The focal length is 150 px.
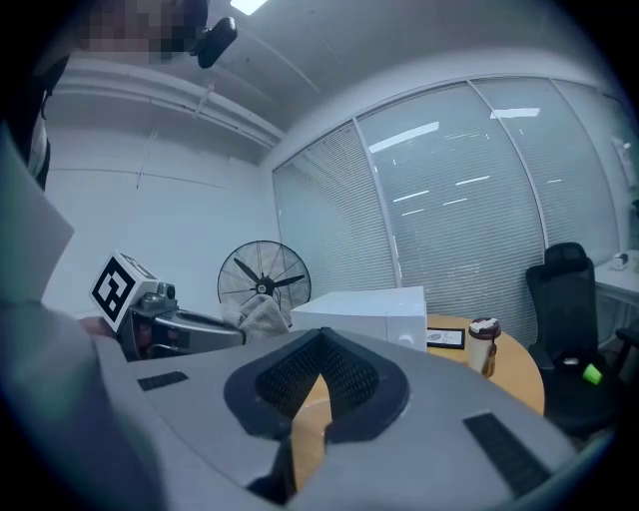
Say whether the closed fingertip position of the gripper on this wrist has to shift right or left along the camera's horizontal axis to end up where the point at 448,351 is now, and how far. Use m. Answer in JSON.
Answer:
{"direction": "right", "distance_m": 0.494}

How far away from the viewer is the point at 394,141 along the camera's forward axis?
0.916 m

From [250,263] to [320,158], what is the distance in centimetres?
114.2

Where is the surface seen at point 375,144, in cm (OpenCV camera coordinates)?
(43.2, -86.4, 99.9)

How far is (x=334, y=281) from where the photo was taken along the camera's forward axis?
1.234m

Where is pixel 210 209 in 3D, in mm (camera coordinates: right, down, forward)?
(-1102, -441, 1268)

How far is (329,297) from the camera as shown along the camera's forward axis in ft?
2.135

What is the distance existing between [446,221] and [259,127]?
2.043m

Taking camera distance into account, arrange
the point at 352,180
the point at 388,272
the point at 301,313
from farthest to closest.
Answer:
1. the point at 352,180
2. the point at 388,272
3. the point at 301,313

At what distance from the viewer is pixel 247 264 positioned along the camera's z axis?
112.8 cm

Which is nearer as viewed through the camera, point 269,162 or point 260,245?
point 260,245

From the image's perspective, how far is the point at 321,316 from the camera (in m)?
0.458

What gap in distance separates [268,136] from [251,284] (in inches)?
68.65

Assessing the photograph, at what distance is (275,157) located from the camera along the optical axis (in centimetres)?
163.9

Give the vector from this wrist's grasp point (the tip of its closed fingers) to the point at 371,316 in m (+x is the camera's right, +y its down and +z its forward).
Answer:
(0.140, 0.114, 0.261)

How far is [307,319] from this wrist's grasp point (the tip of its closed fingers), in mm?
430

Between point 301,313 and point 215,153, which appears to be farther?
point 215,153

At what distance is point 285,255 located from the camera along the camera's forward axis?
119.9cm

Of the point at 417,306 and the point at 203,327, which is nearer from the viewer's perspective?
the point at 203,327

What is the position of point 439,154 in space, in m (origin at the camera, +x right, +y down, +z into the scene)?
(0.806, -0.675, 0.753)

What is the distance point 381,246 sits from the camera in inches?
40.07

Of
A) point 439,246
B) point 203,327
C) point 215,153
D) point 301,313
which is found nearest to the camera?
point 203,327

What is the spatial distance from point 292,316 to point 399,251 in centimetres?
80.3

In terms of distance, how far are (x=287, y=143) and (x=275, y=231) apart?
1.065 m

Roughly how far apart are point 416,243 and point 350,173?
738 mm

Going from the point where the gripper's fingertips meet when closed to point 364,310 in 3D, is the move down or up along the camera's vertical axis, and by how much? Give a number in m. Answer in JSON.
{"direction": "down", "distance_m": 0.114}

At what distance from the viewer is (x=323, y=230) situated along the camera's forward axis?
128.0cm
